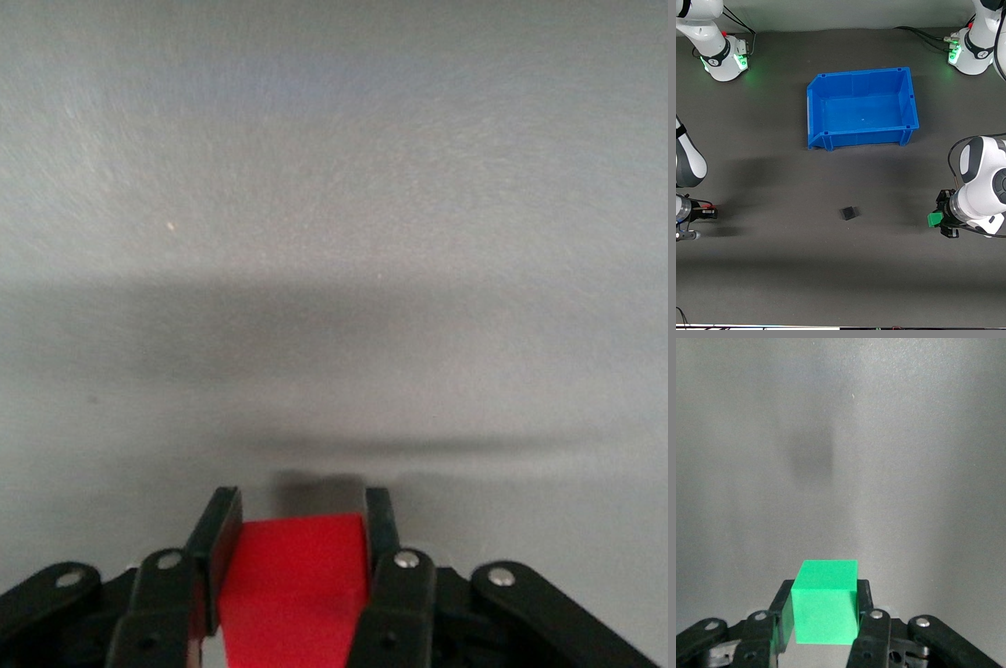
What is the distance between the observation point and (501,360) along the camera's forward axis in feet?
0.536

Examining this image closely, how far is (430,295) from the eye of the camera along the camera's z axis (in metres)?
0.161

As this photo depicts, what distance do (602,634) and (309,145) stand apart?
0.437ft

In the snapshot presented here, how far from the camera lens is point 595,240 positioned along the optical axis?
0.512ft

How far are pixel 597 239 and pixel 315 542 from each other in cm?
11.6

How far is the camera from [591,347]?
162 millimetres

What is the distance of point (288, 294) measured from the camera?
16.2cm

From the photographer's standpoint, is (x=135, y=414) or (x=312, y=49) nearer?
(x=312, y=49)

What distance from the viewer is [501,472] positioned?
0.170 metres

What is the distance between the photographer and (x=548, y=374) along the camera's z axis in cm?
16.4

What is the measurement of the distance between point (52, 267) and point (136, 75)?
62mm

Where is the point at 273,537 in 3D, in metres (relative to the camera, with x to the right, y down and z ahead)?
(-0.016, 0.055, 0.144)

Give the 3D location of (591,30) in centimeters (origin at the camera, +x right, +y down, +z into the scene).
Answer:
(6.9, -8.2, 14.6)

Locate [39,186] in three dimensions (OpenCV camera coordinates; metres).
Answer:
(-0.088, -0.044, 0.159)

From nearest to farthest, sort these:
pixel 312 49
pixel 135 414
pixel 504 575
pixel 504 575, pixel 312 49, pixel 135 414

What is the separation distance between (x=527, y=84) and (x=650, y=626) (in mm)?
175

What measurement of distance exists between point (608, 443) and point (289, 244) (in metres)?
0.115

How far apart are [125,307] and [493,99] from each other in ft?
0.404

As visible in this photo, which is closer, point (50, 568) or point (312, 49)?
point (50, 568)

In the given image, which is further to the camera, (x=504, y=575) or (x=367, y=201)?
(x=367, y=201)

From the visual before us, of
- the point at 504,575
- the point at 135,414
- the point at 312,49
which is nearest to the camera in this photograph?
the point at 504,575

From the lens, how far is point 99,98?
0.153 m

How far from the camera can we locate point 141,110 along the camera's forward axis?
153 millimetres
